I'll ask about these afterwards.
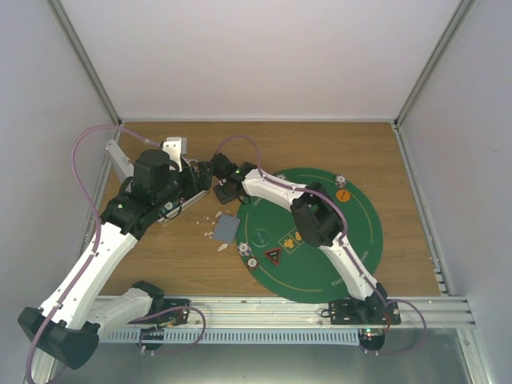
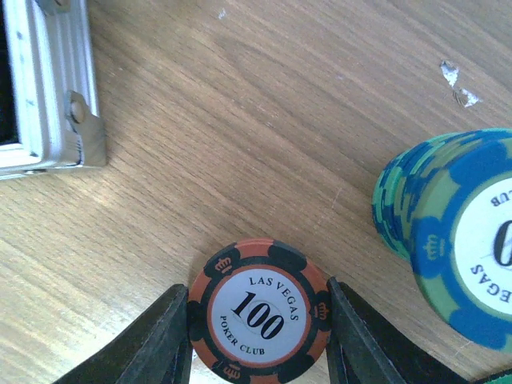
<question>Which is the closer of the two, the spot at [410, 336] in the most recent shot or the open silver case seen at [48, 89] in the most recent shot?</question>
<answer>open silver case seen at [48, 89] in the most recent shot</answer>
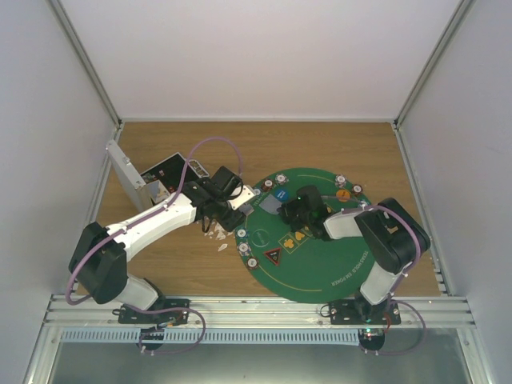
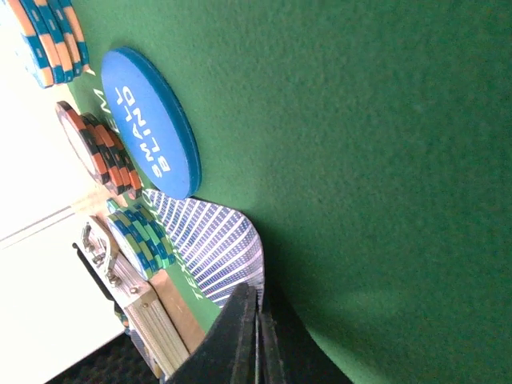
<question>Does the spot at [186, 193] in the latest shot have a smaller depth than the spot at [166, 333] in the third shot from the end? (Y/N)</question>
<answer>N</answer>
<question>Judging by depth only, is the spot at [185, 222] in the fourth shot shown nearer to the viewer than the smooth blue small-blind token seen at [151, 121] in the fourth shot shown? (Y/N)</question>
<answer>N</answer>
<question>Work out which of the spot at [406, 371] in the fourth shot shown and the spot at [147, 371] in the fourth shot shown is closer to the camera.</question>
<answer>spot at [406, 371] in the fourth shot shown</answer>
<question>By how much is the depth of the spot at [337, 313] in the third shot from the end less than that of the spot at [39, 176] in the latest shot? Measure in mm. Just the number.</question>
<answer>514</answer>
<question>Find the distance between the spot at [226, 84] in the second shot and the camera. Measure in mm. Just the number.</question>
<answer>100</answer>
